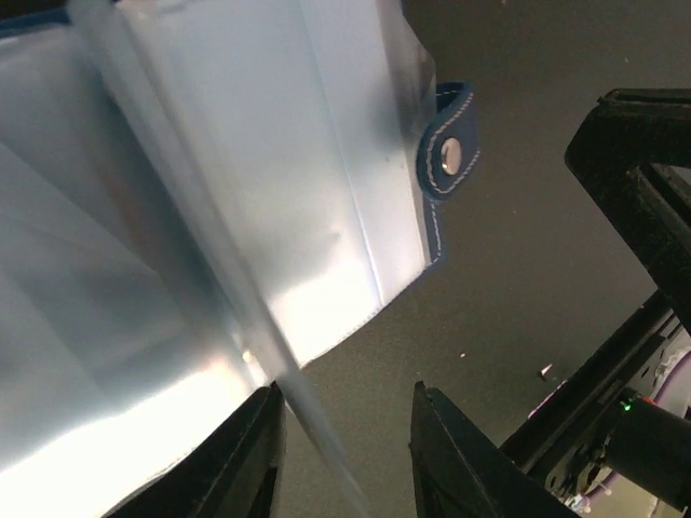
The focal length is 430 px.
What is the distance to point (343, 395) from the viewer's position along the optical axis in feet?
0.505

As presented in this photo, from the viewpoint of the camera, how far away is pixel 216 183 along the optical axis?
93 millimetres

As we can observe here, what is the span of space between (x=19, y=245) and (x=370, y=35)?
8.9 centimetres

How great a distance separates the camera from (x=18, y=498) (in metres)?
0.094

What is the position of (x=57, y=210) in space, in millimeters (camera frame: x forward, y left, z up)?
(82, 57, 10)

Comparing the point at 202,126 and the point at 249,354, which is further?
the point at 249,354

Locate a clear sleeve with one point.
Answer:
[217,216]

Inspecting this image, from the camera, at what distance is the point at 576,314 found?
10.33 inches

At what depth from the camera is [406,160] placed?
12.5 centimetres

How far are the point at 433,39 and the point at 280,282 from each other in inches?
3.40

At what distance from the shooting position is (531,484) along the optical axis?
0.180 ft

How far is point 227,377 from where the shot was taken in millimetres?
117

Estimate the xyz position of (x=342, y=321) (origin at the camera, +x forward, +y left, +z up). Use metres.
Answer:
(0.129, 0.001, -0.018)

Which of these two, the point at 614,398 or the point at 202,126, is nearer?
the point at 202,126

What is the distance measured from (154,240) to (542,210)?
0.560ft

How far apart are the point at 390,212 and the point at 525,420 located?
206 millimetres

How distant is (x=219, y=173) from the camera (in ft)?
0.301
